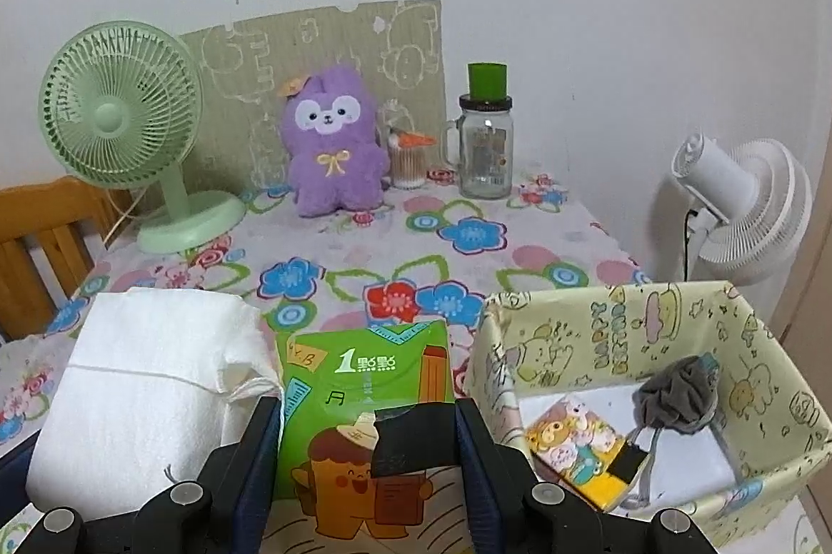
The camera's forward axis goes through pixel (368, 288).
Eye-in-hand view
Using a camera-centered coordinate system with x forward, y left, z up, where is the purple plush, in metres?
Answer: (0.558, 0.034, 0.179)
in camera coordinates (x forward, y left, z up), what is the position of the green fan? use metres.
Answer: (0.395, 0.270, 0.223)
